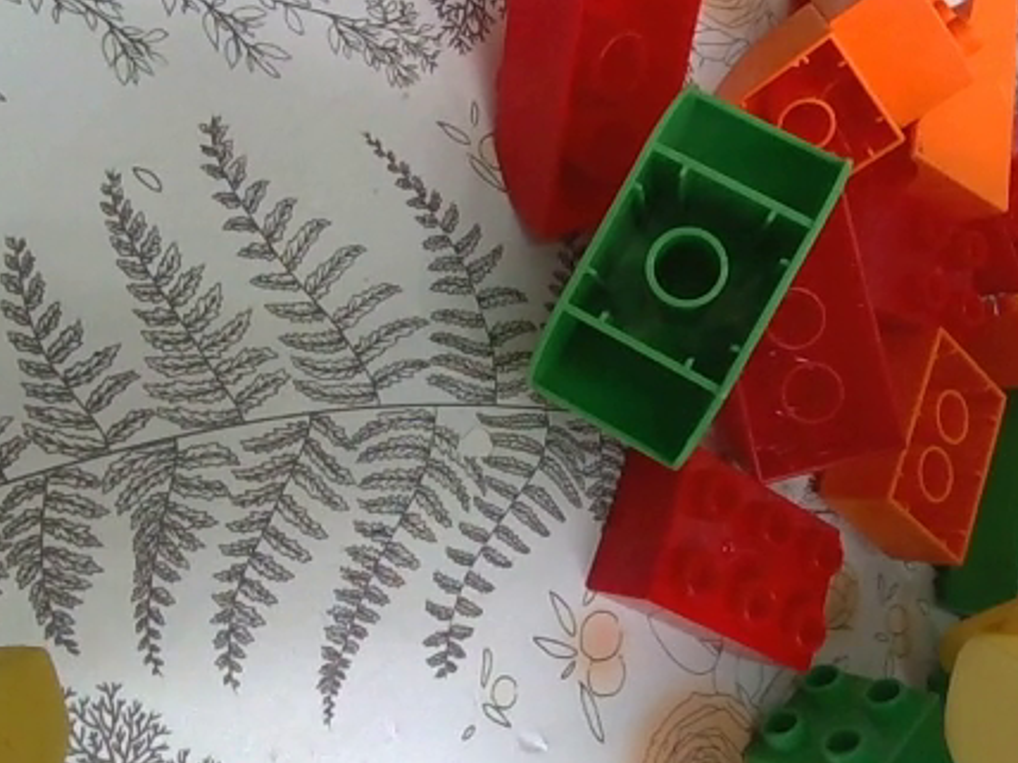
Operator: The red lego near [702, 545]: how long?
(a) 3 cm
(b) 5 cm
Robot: b
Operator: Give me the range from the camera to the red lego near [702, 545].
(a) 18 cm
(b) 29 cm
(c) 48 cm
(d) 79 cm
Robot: a
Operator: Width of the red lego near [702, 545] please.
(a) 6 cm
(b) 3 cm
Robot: b
